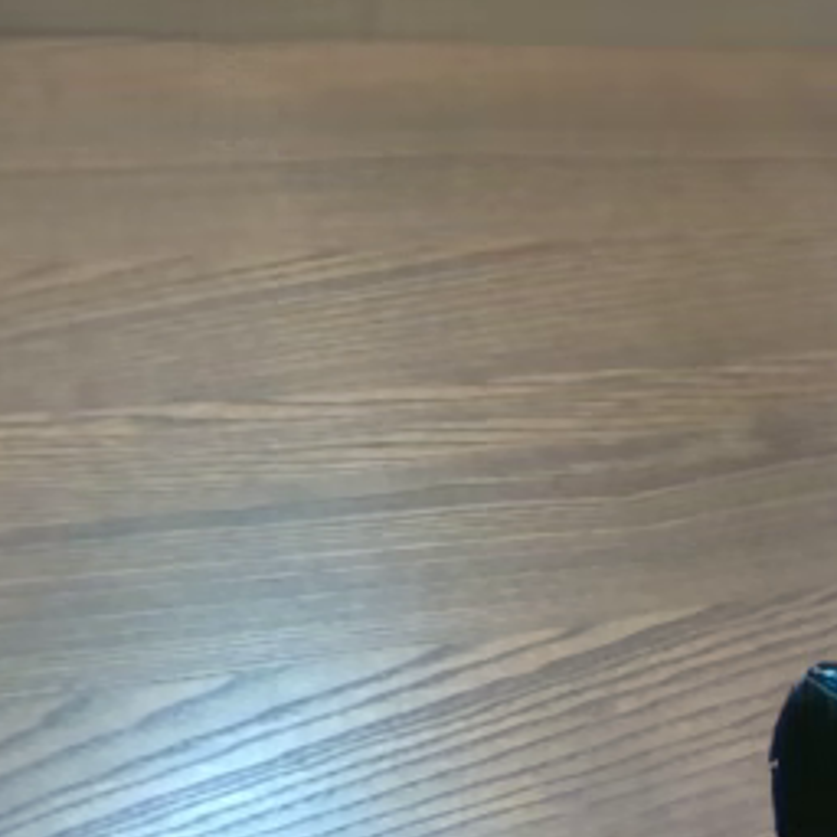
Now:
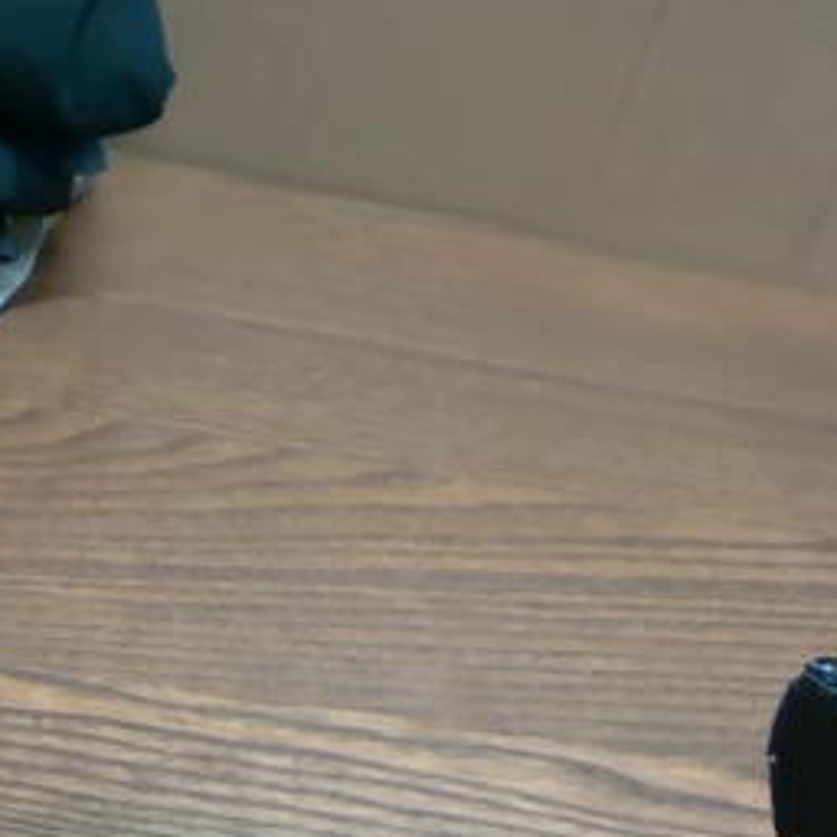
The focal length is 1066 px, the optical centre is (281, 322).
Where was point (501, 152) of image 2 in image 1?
out of view
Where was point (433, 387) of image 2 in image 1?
[78, 195]
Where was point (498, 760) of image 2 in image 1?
[97, 422]
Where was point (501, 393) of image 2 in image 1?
[126, 189]
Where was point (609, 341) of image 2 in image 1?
[211, 126]
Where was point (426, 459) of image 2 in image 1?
[70, 250]
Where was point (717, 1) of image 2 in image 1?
out of view
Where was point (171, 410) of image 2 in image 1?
out of view
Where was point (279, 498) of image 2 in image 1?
out of view
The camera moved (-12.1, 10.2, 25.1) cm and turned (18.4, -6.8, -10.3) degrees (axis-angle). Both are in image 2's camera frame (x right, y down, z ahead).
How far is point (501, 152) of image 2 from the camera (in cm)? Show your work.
In image 1: out of view, so can't triangulate
Depth ≈ 61.2 cm
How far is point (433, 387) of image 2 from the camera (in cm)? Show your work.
In image 1: (78, 195)
Lens distortion: small
With the camera's turn undone = (78, 195) rotated by (-18.4, 6.8, 10.3) degrees = (201, 516)
Parallax in x = 201 - 433 = -232 px
Pixels from centre = 201 - 281 = -80 px
Depth = (focal length × move right - pixels from centre × move ahead) / parallax = (1066 × (-12.1) - (-80) × 25.1) / (-232) = (-12898.6 - (-2008)) / (-232) = -10890.6 / (-232) = 46.9 cm
